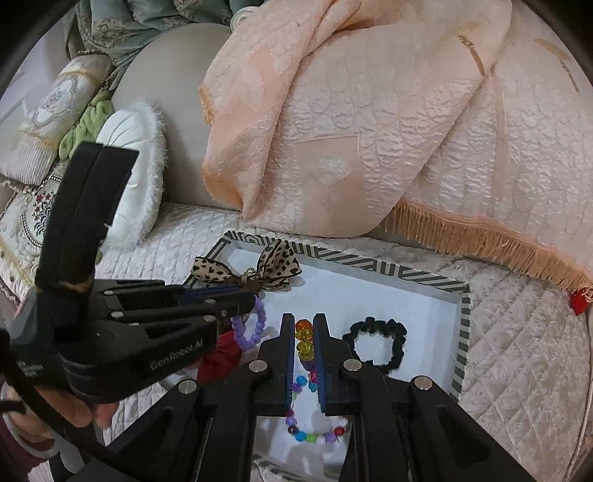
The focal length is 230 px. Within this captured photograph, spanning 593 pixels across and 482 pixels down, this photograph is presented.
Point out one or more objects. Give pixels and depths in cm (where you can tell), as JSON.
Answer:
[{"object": "black scrunchie", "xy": [375, 345], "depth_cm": 21.2}, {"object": "purple bead bracelet", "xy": [260, 326]}]

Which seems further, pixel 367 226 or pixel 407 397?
pixel 367 226

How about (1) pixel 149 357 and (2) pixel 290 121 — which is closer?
(1) pixel 149 357

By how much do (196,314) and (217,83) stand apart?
377mm

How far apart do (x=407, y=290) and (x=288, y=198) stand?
209mm

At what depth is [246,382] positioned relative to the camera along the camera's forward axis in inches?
2.73

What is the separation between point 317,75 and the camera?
21.0cm

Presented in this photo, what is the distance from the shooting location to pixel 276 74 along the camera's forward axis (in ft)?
0.70

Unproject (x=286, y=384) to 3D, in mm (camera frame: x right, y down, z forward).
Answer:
(-4, 44, 74)

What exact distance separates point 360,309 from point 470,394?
15.8 cm

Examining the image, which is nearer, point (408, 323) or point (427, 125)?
point (427, 125)

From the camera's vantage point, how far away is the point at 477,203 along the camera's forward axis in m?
0.18

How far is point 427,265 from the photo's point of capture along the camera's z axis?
0.26m

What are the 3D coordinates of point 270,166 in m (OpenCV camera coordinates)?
(-0.041, -0.143, 0.314)

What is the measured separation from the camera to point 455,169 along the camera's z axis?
0.573 ft

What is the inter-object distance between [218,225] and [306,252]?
239 mm

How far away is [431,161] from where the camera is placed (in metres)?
0.18

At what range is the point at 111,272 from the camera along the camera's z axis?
1.375ft
